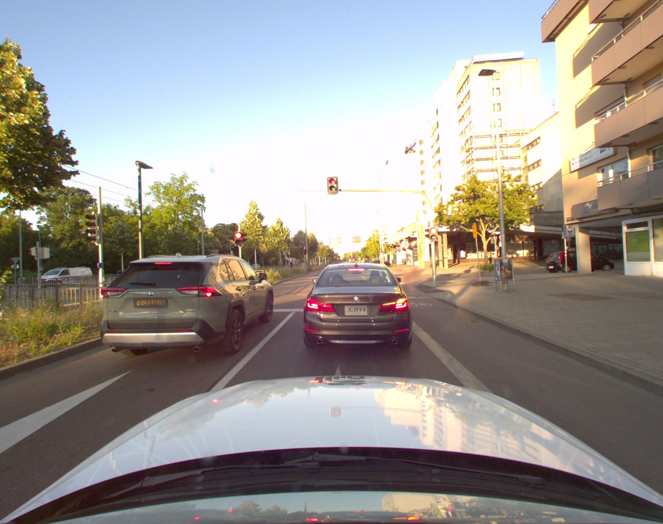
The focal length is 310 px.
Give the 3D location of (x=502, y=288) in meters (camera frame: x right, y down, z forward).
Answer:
(6.62, 1.02, 11.99)

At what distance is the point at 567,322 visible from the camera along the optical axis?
20.4 ft

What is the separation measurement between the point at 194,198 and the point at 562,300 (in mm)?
72058

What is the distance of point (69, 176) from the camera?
6.98 meters

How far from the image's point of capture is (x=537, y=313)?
7.37 metres

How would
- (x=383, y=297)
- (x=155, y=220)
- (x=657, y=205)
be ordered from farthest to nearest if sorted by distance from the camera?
1. (x=155, y=220)
2. (x=657, y=205)
3. (x=383, y=297)

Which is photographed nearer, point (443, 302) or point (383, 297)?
point (383, 297)

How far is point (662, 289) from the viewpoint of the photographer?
944cm

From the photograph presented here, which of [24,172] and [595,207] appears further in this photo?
[595,207]

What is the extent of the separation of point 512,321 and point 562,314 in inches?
54.2

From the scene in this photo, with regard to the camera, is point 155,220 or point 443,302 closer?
point 443,302

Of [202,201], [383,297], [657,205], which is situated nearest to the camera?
[383,297]

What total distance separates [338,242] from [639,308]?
68.3m

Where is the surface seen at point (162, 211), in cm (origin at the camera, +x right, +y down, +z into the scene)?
(-3400, -1011, 6275)

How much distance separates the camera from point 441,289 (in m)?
14.6

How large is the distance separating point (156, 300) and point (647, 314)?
9.35 meters

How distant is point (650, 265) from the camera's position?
43.5ft

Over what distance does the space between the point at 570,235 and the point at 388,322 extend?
20.7 metres

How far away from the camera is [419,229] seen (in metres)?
44.0

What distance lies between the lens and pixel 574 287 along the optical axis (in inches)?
455

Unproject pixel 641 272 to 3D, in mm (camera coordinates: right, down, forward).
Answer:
(13821, 449, 13697)

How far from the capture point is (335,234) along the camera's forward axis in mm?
75557

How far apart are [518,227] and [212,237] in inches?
2602
